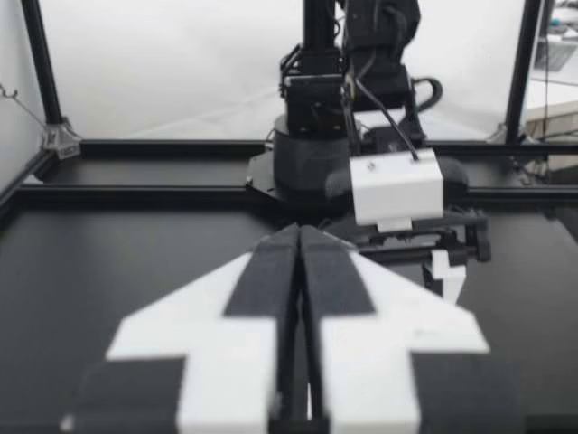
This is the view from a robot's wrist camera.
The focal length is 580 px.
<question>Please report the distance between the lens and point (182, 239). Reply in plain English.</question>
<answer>From where the picture was taken, point (182, 239) is about 695 mm away.</answer>
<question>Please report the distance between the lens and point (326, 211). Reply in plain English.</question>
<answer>From where the picture was taken, point (326, 211) is about 726 mm away.</answer>
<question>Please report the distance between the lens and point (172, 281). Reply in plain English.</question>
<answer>From where the picture was taken, point (172, 281) is about 620 mm away.</answer>
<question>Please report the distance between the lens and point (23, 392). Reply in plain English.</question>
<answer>From where the picture was taken, point (23, 392) is about 483 mm away.</answer>
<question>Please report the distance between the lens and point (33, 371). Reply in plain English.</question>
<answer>From where the picture was taken, point (33, 371) is about 505 mm away.</answer>
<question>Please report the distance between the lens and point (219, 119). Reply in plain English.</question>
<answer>From where the picture was taken, point (219, 119) is about 1014 mm away.</answer>
